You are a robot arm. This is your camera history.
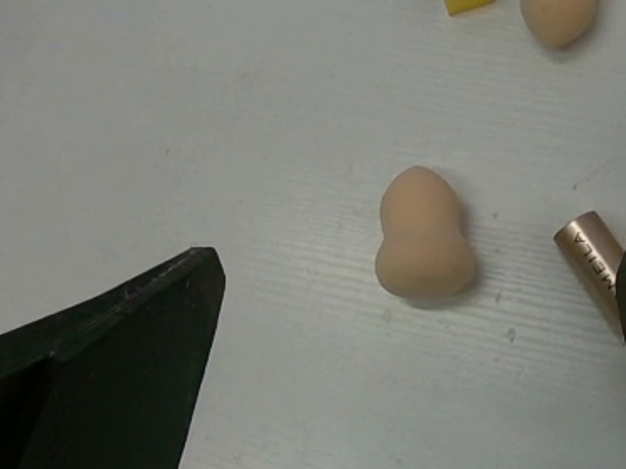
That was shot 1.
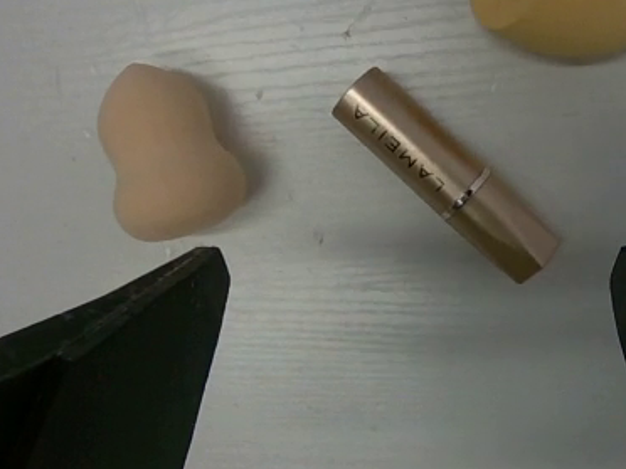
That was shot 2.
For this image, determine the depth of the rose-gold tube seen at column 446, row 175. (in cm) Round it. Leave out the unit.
20
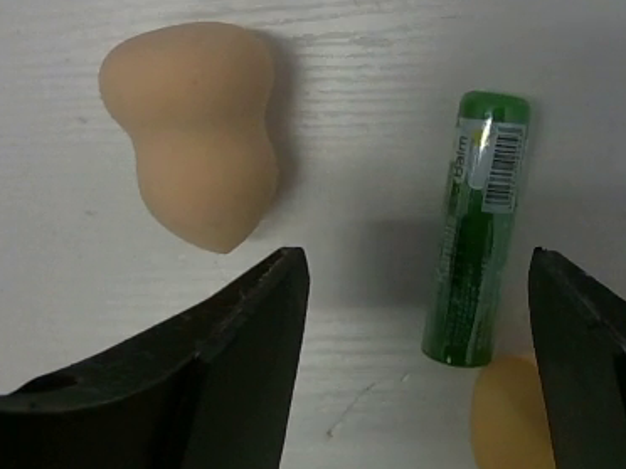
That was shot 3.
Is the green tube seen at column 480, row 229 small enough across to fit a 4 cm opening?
Yes
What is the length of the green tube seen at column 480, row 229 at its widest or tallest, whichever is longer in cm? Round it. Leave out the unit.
7
